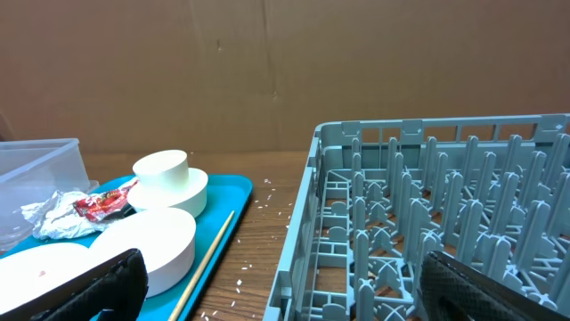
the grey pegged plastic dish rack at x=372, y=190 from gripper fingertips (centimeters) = 33.4
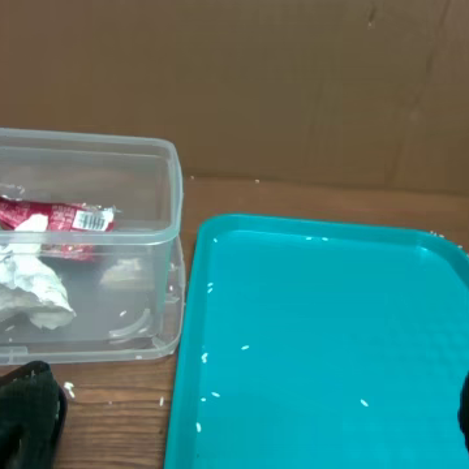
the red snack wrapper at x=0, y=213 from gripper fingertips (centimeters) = 37.1
